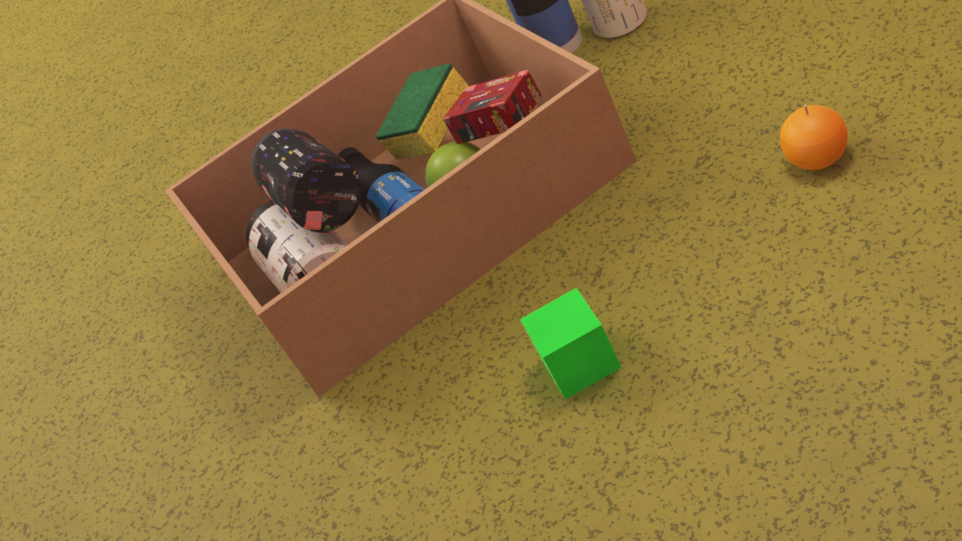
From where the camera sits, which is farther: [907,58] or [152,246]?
[152,246]

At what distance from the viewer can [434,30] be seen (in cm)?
139.4

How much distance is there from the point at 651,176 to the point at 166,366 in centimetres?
55.4

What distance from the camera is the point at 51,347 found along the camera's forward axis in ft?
4.646

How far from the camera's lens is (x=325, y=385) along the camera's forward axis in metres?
1.167

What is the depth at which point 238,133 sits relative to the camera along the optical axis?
5.279ft

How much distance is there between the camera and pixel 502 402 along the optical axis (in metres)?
1.070

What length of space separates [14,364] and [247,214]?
0.334 metres

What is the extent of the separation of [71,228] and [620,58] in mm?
758

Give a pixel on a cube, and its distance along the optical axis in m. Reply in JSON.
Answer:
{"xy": [571, 343], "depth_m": 1.010}

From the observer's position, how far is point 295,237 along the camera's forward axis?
122.1 centimetres

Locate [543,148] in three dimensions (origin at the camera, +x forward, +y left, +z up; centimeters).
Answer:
(117.2, -6.1, 11.8)

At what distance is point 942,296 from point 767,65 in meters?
0.389

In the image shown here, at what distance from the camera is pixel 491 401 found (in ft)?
3.530

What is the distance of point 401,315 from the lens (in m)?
1.176

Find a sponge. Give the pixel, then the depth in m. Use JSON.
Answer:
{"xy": [421, 112], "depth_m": 1.270}

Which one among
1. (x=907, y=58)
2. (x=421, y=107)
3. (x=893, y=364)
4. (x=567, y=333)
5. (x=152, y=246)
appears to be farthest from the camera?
(x=152, y=246)

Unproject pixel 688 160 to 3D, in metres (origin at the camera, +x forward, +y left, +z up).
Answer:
(1.208, -0.208, 0.110)

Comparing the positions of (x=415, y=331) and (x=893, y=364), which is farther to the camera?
(x=415, y=331)
